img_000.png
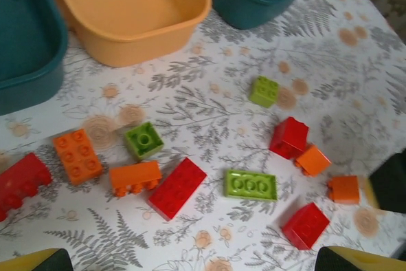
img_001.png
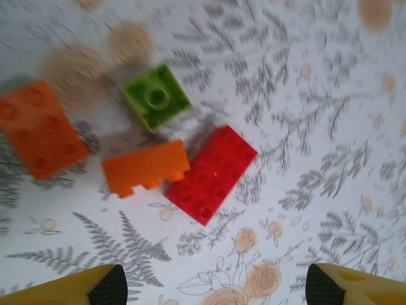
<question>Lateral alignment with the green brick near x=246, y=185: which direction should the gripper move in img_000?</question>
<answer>right</answer>
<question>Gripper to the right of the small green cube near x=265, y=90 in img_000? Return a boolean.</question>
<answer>false</answer>
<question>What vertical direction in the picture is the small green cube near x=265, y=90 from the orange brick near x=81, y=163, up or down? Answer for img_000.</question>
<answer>up</answer>
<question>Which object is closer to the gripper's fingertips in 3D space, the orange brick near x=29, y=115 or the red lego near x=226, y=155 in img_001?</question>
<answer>the red lego</answer>
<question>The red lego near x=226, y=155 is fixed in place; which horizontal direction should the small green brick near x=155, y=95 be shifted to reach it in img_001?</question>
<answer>right</answer>
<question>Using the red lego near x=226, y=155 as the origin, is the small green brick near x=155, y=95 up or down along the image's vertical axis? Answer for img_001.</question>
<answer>up</answer>
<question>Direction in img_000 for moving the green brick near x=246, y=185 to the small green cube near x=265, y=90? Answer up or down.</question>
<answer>up</answer>
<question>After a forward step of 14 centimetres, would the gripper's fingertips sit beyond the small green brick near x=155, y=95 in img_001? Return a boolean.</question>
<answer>true</answer>
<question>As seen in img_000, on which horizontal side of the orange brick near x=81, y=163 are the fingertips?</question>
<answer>right</answer>
